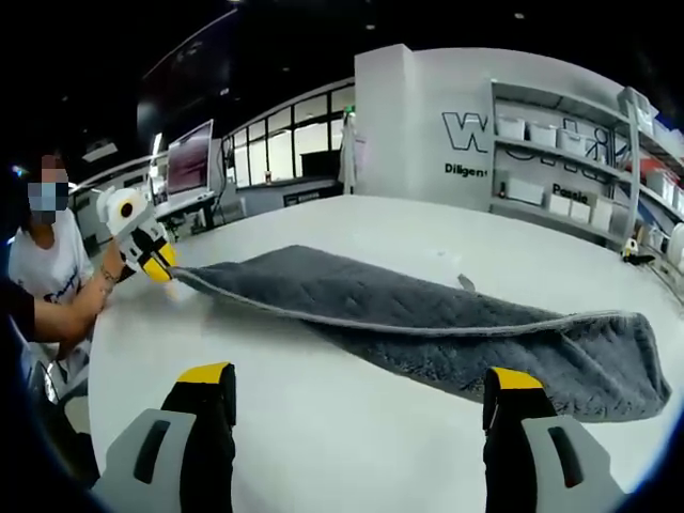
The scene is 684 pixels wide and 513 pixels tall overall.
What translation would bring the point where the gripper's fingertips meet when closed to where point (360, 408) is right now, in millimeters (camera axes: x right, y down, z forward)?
(-6, 55, 24)

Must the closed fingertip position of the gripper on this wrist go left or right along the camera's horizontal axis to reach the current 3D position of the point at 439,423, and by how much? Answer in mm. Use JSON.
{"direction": "right", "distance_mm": 53}

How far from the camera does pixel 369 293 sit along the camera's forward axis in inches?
10.58

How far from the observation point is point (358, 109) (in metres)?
2.330

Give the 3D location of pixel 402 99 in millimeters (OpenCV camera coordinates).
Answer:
(552, -1929, 2046)

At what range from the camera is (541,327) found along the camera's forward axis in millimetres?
181

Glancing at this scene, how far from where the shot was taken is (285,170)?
4.350 m

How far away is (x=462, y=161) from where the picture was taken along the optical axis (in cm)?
212.9

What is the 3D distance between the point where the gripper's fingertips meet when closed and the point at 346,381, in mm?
67

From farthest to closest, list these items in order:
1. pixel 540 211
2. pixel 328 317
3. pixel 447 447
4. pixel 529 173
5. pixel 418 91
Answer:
pixel 418 91
pixel 529 173
pixel 540 211
pixel 328 317
pixel 447 447

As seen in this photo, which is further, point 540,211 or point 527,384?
point 540,211

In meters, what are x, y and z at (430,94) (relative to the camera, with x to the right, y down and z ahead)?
(0.874, -1.995, 1.944)

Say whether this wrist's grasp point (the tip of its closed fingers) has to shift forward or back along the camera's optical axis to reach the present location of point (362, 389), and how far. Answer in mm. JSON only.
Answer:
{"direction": "forward", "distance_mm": 41}

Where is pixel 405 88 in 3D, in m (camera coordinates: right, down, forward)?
(0.587, -2.058, 1.951)

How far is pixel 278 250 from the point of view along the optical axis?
433mm

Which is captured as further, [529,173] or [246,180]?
[246,180]

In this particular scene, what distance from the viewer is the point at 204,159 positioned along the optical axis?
1.747 feet

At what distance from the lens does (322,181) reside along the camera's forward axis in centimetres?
254.2

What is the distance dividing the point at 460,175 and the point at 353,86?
94.13 inches

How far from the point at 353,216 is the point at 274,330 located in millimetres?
550

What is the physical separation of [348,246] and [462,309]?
286 mm

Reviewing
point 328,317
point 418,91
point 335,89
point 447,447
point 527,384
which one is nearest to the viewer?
point 527,384

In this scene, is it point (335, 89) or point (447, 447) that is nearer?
point (447, 447)

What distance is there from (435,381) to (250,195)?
2854 millimetres

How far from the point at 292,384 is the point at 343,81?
4152 millimetres

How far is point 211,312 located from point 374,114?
280.6 cm

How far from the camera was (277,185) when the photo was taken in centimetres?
224.0
